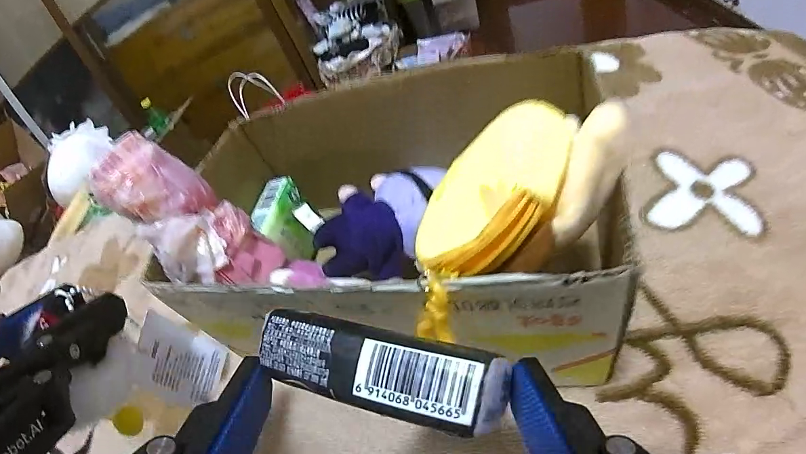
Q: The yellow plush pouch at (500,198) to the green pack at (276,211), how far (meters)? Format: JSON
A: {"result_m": 0.188}
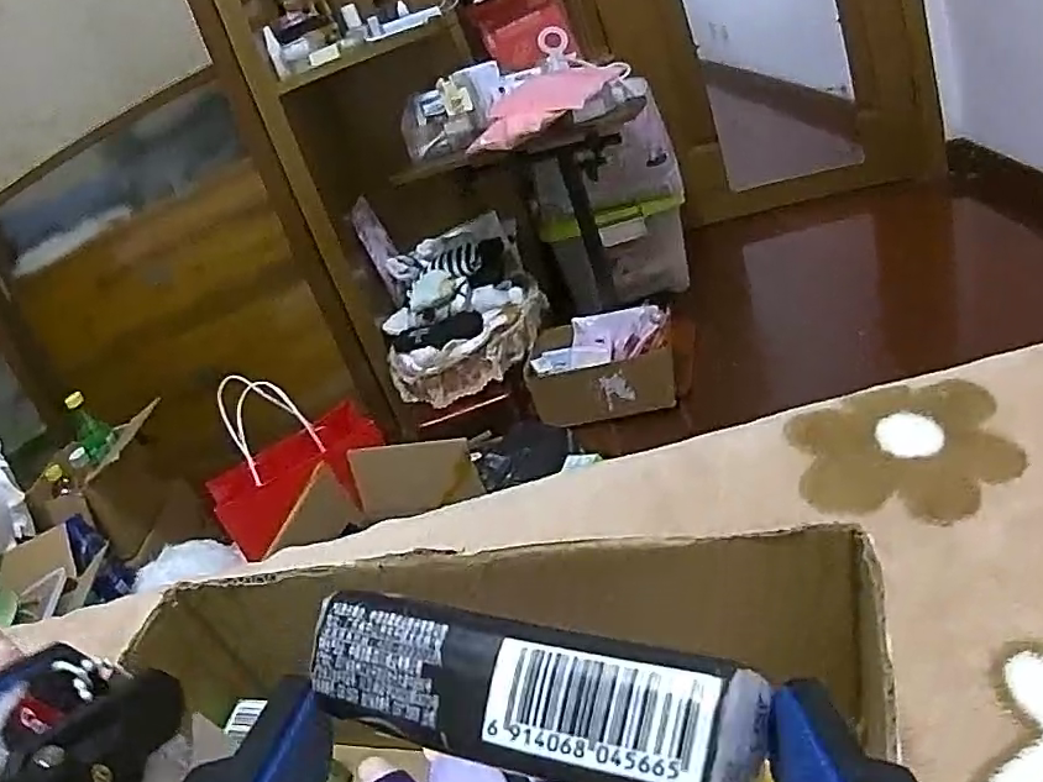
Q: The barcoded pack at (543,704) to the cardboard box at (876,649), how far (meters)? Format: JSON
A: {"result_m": 0.092}
